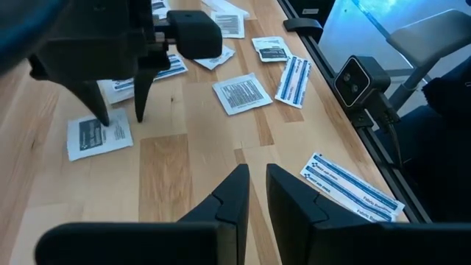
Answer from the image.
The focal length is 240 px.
<question>In photo terms, if a rope tied to the blue-printed strip located at [339, 188] is pulled leftwards, does the blue-printed strip located at [339, 188] move away from the centre or toward the centre?</question>
<answer>Toward the centre</answer>
<question>In the camera's view, would moving the gripper a little to the right bring it sideways nearer to the narrow white strip packet located at [295, 76]?</question>
<answer>Yes</answer>
<question>Suppose the picture is rotated 360 degrees. Which side of the gripper would the narrow white strip packet located at [295, 76] then be on, right or left?</question>
<answer>Right</answer>
<question>If objects in the photo were listed from top to bottom, which of the blue-printed strip located at [339, 188] or the narrow white strip packet located at [295, 76] would come earlier?</question>
<answer>The narrow white strip packet</answer>
